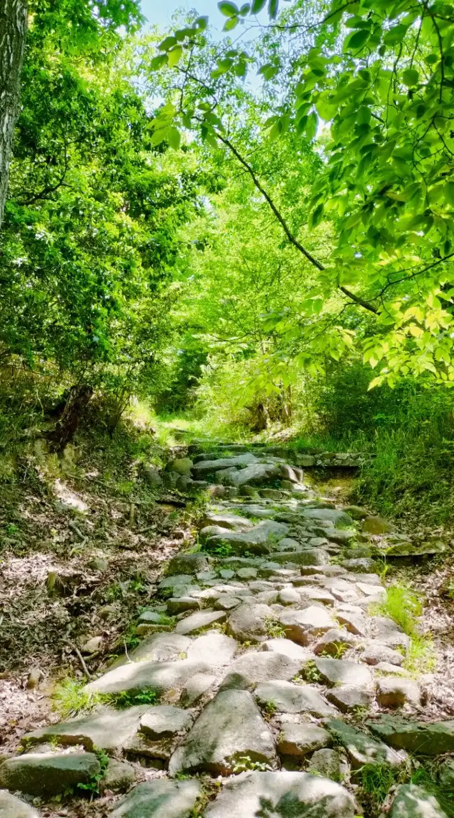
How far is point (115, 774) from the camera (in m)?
1.89
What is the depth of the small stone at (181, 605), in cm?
354.7
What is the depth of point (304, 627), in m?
3.05
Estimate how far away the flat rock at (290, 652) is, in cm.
279.9
